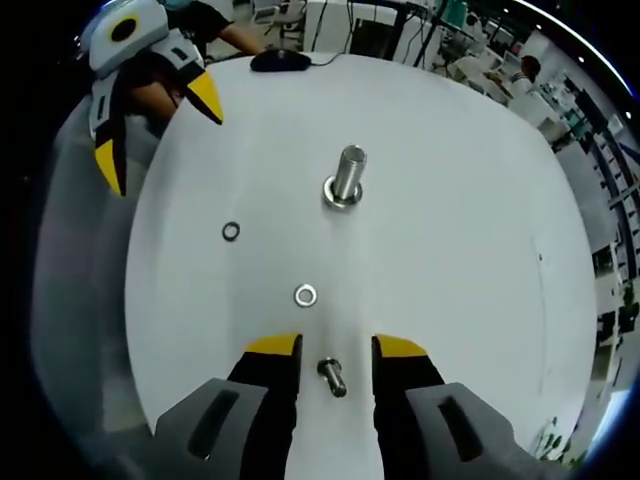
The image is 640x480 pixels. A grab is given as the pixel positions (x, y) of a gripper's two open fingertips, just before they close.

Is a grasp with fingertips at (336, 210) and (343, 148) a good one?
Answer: Yes

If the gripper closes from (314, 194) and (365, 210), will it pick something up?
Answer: No

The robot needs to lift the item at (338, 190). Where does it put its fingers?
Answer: [[322, 172], [371, 188]]

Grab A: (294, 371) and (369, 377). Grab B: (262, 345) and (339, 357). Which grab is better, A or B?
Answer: A

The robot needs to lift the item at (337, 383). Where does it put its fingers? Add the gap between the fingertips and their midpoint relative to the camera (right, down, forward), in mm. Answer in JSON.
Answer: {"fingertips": [[310, 377], [354, 373]], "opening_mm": 35, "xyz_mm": [4, 106, 147]}

